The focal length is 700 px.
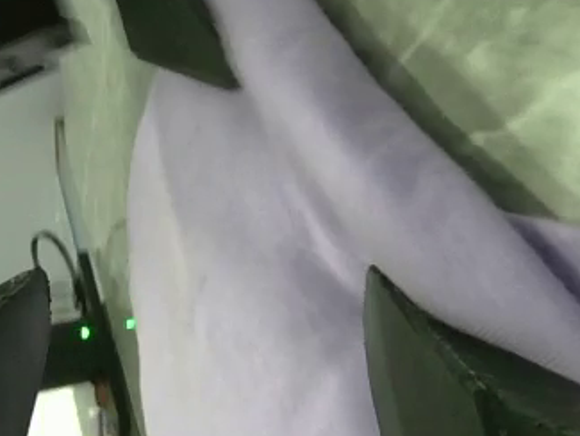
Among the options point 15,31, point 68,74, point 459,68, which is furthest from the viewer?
point 68,74

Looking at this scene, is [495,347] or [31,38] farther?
[31,38]

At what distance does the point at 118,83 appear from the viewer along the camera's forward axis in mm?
413

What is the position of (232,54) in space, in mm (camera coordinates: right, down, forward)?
(-15, -42, 181)

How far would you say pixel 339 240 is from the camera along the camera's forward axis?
0.158 m

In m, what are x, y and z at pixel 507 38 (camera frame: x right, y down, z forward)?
(0.034, -0.028, 0.113)

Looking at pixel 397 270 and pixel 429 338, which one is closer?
pixel 429 338

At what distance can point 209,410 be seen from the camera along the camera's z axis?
0.724 feet

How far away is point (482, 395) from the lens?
8.6 centimetres

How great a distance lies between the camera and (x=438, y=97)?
0.131m

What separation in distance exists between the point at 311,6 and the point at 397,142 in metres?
0.048

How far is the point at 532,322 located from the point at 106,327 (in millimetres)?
561

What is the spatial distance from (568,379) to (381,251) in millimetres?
48

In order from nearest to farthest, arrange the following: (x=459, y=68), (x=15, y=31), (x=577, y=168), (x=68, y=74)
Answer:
(x=577, y=168), (x=459, y=68), (x=15, y=31), (x=68, y=74)

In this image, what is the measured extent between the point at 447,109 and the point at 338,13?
0.044 m

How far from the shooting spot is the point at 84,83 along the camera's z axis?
0.542 meters

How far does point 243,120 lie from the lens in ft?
0.659

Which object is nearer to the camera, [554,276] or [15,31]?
[554,276]

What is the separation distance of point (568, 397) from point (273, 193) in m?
0.112

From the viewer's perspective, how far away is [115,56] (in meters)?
0.415

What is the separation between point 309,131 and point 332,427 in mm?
66

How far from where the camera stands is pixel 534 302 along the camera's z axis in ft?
0.346

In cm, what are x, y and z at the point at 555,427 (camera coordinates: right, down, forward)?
(2.6, 2.0, 7.1)
